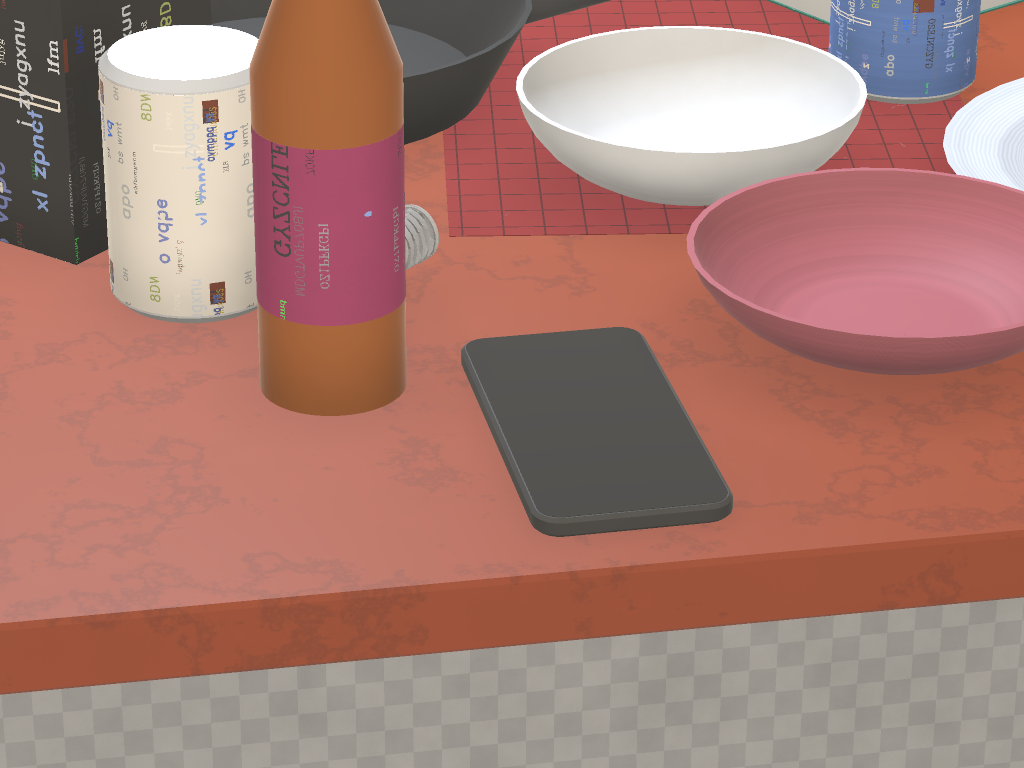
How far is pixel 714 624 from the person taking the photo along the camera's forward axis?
3.976ft

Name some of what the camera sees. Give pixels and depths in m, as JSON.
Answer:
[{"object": "can", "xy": [180, 172], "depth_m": 1.346}]

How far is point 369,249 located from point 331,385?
0.195ft

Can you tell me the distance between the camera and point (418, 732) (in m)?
2.37

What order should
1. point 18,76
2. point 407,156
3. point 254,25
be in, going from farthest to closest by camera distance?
point 254,25
point 407,156
point 18,76

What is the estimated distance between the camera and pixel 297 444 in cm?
128.2

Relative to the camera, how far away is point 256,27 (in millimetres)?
1694

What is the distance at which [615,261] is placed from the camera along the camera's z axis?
144.0cm

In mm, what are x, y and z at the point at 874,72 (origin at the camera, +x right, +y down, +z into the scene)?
(179, -154, 1604)

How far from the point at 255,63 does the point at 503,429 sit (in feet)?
0.56

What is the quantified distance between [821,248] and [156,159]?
0.29 m

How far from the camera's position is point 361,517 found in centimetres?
122.8

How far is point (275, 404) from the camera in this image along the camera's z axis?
1313mm

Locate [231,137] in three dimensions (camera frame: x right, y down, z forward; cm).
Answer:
(-11.6, -10.2, 134.6)

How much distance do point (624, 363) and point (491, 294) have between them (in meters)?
0.10

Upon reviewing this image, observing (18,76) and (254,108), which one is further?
(18,76)

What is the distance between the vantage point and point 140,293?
1378 millimetres

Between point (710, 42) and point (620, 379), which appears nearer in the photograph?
point (620, 379)
